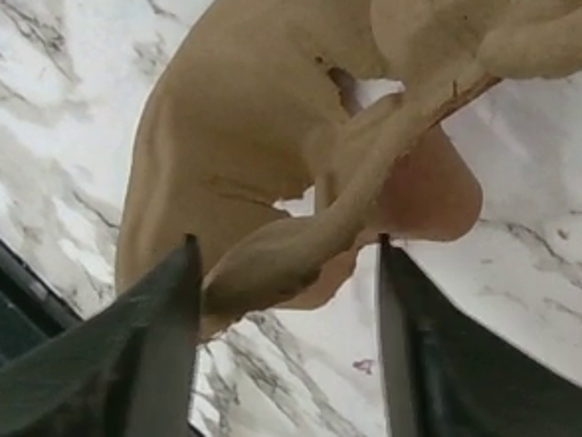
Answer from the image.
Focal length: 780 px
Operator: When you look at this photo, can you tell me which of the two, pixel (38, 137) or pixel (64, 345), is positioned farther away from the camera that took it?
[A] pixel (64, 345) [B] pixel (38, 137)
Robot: B
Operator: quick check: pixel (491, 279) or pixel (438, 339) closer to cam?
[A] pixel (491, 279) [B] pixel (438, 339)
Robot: B
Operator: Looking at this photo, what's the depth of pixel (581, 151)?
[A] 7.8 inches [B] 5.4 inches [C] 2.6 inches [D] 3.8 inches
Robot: A
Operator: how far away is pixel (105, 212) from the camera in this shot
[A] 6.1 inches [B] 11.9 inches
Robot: B
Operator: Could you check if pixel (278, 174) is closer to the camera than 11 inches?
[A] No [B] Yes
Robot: B
